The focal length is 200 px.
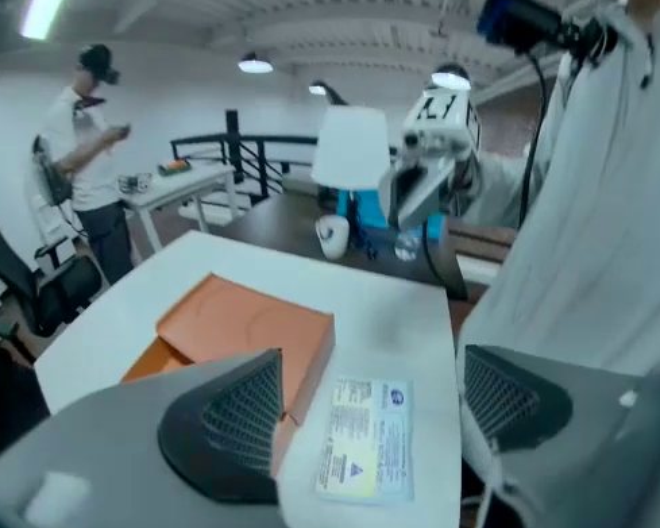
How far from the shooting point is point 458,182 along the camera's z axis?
21.6cm

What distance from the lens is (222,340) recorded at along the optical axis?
0.886ft

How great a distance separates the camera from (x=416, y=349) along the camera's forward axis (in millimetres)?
346

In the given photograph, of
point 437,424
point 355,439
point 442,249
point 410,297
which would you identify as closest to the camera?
point 355,439

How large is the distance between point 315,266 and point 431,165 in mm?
384

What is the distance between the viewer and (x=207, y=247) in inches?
23.23

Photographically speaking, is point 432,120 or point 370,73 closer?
point 432,120

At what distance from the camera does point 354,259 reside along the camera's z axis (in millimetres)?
574

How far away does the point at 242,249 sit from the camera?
59.1 centimetres

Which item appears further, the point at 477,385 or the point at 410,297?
the point at 410,297

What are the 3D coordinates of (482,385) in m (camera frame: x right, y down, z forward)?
(0.060, 0.052, 0.063)

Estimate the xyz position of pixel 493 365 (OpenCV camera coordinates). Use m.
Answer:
(0.059, 0.039, 0.057)

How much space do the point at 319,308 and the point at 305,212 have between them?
52.1 cm

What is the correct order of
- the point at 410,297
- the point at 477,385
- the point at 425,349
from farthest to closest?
the point at 410,297, the point at 425,349, the point at 477,385

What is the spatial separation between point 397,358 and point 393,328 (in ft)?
0.214

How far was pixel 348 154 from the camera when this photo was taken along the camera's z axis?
451 mm

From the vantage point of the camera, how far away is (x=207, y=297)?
0.333 meters

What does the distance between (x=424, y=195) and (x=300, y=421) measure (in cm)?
32.3

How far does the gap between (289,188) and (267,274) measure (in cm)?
71.2

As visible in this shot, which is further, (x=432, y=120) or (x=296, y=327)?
(x=296, y=327)

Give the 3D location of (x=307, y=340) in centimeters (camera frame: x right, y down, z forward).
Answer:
(-3.3, 10.6, 27.5)

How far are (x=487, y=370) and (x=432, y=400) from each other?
293mm

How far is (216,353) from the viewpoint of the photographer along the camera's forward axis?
25.5cm
